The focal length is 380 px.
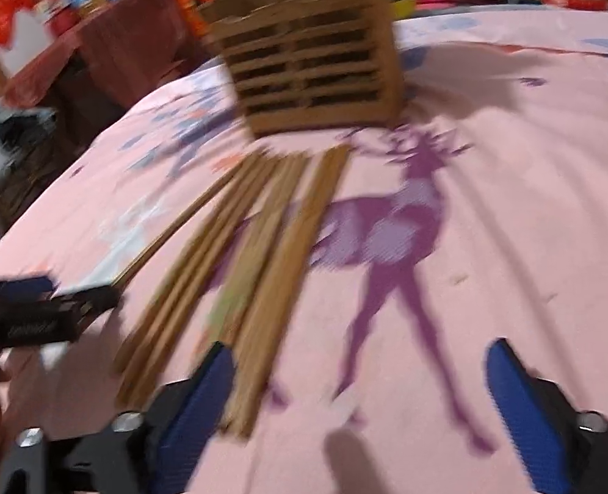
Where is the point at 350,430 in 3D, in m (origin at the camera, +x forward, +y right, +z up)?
(0.132, 0.016, -0.071)

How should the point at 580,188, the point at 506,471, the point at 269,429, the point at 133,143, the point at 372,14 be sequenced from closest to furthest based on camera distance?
the point at 506,471
the point at 269,429
the point at 580,188
the point at 372,14
the point at 133,143

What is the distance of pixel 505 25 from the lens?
0.370 meters

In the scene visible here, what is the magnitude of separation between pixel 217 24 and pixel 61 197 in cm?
33.0

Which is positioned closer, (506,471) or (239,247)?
(506,471)

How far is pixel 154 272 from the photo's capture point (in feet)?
0.793

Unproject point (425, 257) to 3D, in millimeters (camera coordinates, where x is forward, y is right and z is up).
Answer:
(176, 59, -5)

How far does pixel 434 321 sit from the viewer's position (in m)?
0.151

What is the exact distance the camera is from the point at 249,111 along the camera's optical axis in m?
0.325

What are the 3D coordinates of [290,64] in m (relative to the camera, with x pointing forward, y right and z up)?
(0.273, -0.015, 0.144)

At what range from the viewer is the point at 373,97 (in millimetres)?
269

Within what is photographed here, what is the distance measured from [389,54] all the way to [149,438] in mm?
282

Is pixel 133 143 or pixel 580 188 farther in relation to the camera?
pixel 133 143

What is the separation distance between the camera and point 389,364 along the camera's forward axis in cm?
14.6

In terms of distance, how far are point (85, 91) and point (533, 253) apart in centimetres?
231.7

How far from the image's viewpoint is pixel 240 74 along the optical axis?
0.299 m

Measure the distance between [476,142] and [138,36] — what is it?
76.30 inches

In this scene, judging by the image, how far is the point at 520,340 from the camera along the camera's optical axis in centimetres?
12.9

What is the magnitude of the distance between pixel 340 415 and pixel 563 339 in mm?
96

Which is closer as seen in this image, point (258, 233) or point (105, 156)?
point (258, 233)

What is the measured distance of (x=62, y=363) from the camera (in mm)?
210

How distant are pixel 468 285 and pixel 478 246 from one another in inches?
0.95

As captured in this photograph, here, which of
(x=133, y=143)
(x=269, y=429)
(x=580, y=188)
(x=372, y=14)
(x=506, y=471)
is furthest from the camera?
(x=133, y=143)
